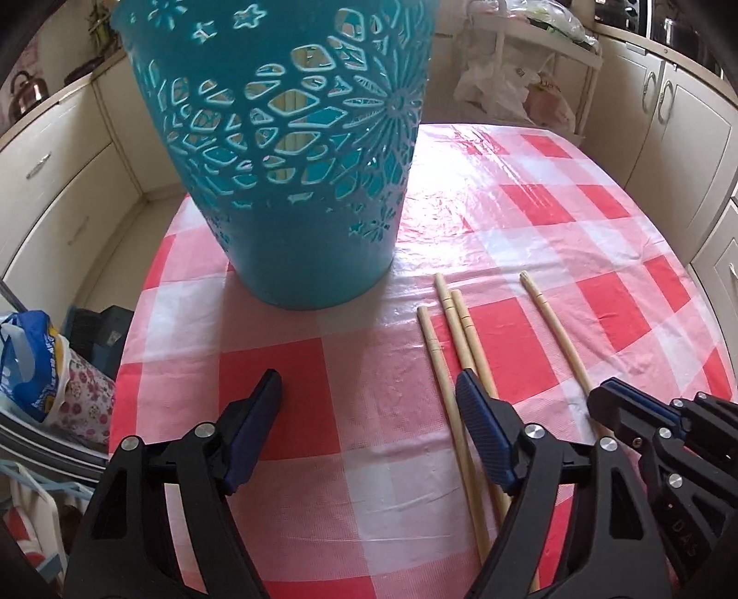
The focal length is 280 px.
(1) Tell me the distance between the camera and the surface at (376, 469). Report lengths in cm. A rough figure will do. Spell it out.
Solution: ten centimetres
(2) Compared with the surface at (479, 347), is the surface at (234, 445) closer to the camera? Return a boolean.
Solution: true
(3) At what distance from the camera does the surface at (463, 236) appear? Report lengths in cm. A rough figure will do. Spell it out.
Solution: eighteen centimetres
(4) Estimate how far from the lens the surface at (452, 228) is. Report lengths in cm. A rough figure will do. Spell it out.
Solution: eighteen centimetres
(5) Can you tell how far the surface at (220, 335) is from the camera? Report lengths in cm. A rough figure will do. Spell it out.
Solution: fourteen centimetres
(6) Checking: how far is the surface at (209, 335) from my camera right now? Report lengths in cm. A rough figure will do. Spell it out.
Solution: fourteen centimetres
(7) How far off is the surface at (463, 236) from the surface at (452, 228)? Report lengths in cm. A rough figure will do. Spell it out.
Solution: one centimetre
